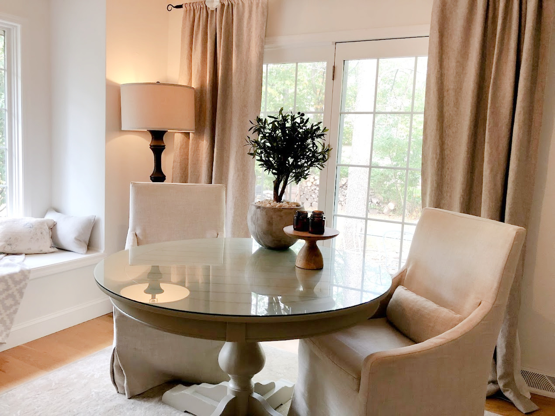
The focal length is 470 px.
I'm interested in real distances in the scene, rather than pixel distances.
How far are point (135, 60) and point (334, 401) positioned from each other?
9.32ft

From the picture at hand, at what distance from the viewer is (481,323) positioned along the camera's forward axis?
1.58m

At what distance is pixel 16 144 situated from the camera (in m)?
3.43

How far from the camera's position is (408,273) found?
83.4 inches

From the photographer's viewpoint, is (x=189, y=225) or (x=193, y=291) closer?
(x=193, y=291)

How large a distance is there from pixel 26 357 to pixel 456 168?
8.80 feet

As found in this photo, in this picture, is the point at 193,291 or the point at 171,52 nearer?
the point at 193,291

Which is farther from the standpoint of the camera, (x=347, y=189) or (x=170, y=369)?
(x=347, y=189)

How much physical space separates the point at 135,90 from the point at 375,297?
91.4 inches

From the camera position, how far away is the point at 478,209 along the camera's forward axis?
261 centimetres

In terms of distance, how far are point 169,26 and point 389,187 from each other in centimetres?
217

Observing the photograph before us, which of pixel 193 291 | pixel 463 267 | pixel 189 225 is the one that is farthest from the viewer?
pixel 189 225

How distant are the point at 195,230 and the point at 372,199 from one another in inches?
45.8

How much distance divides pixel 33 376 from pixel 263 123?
1.83m

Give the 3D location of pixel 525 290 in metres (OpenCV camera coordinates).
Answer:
(1.38, 0.46, 2.61)

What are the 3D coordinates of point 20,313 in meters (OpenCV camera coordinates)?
(-1.58, 0.65, 2.88)

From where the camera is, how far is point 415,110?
9.47 ft

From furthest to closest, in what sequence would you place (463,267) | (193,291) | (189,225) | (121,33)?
(121,33), (189,225), (463,267), (193,291)

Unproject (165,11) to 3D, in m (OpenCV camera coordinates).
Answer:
(-0.87, -1.54, 3.68)

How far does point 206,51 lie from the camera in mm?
3490

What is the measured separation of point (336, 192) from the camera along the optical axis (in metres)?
3.22

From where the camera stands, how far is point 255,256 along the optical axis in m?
2.02

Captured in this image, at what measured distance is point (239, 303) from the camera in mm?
1388
